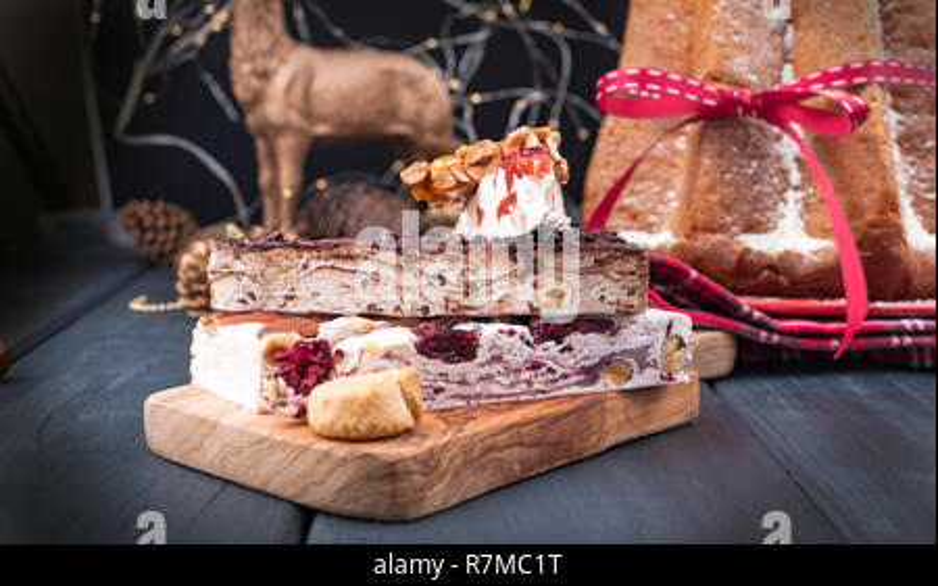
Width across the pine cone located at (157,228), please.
about 4 cm
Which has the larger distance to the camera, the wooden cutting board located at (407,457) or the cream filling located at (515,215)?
the cream filling
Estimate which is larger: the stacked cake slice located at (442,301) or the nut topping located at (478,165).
the stacked cake slice
